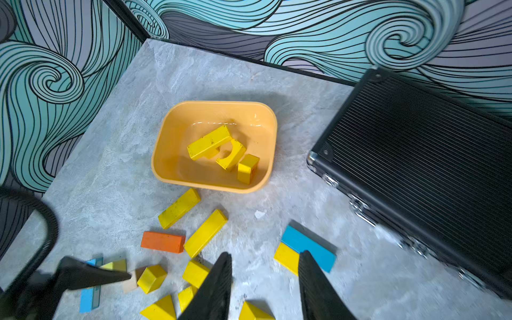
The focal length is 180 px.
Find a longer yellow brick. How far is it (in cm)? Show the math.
Location: (208, 229)
Edge pixels: (187, 252), (222, 214)
Span in pixels = sqrt((222 - 187)**2 + (252 - 214)**2) = 52 px
True span ~ 9.3 cm
Depth = focal length * true span / span in pixels = 180 * 9.3 / 52 = 32.2 cm
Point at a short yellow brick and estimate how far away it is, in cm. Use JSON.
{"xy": [196, 271], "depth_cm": 32.2}
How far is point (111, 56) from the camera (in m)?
0.540
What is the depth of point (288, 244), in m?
0.309
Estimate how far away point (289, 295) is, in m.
0.298
